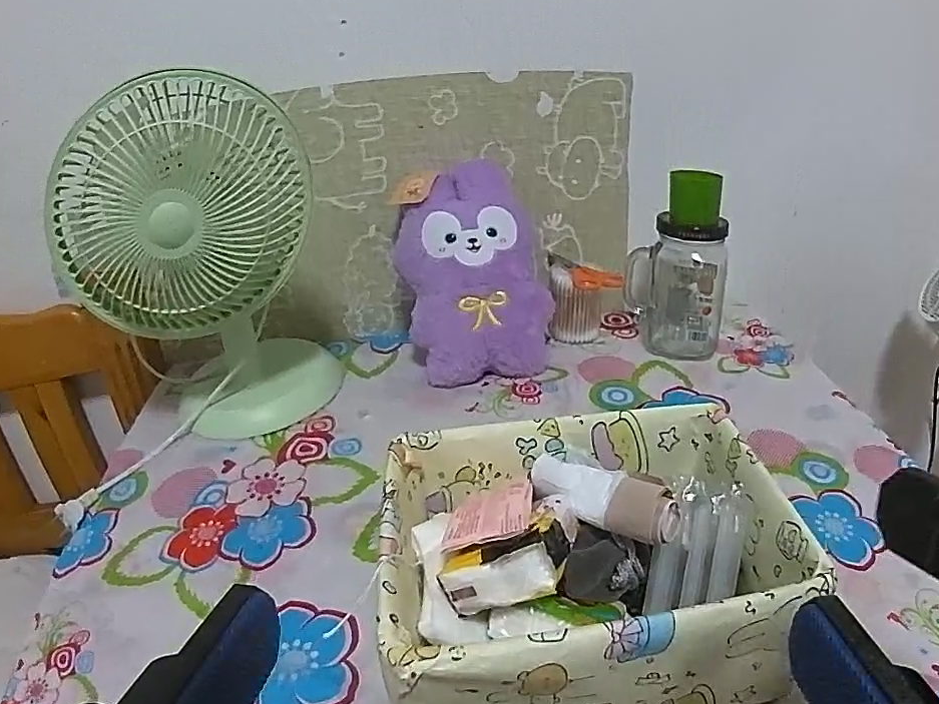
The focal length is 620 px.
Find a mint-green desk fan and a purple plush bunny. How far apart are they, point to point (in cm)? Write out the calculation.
Mint-green desk fan: at (178, 206), depth ≈ 36.1 cm
Purple plush bunny: at (471, 276), depth ≈ 55.5 cm
Gap in the image plane ≈ 19.1 cm
Depth gap = 55.5 − 36.1 = 19.4 cm
Distance = √(gap in the image plane² + depth gap²) = √(19.1² + 19.4²) = 27.2 cm
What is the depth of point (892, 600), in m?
0.339
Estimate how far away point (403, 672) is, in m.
0.209
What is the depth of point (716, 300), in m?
0.586
